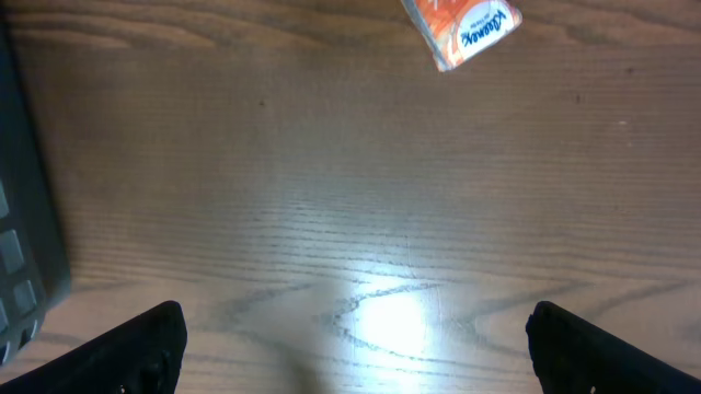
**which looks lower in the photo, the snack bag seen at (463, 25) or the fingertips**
In the photo, the fingertips appear lower than the snack bag seen at (463, 25).

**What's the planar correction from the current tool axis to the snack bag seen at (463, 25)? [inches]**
Shift 2.6 inches right and 2.8 inches up.

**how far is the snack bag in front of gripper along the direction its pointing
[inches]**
Roughly 6.3 inches.

